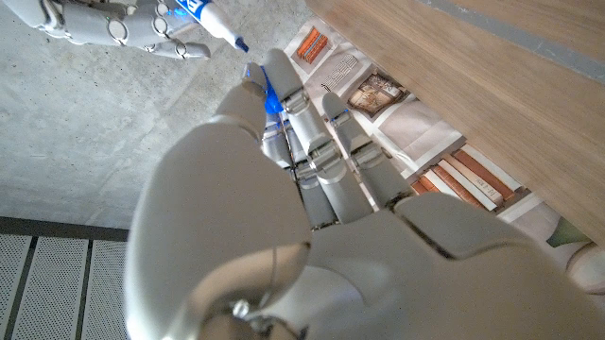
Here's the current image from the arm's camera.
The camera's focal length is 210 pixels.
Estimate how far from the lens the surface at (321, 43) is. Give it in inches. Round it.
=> 32
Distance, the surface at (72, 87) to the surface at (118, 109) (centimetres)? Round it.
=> 13
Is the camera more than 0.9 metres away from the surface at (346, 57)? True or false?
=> False.
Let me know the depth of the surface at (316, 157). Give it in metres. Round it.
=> 0.11
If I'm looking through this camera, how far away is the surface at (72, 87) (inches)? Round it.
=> 28
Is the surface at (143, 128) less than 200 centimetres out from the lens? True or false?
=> True.
